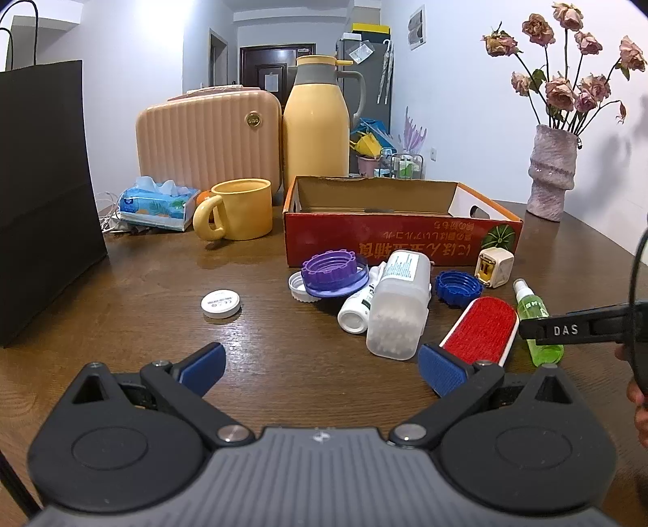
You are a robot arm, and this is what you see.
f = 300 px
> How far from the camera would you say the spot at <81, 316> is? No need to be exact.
About 27 centimetres
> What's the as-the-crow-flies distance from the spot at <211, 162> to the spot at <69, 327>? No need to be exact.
About 41 centimetres
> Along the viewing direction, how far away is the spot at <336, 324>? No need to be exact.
About 28 centimetres
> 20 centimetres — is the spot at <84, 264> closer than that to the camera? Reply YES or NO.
NO
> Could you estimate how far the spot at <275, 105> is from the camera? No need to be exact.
About 51 centimetres
